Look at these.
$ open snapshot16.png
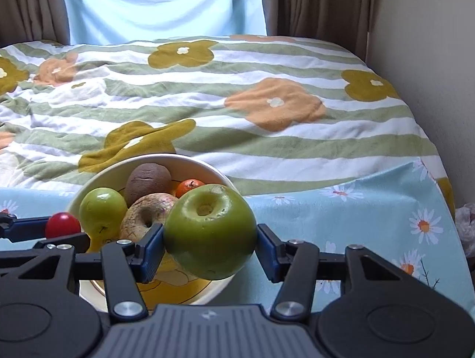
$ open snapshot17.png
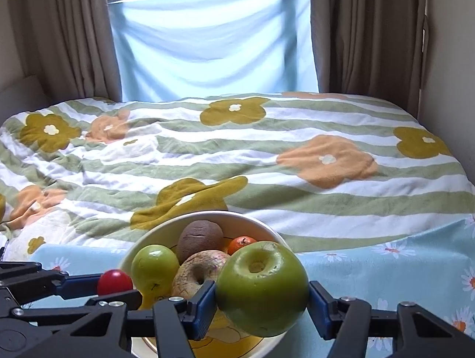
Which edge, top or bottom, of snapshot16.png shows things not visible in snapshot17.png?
bottom
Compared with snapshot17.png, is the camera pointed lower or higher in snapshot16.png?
lower
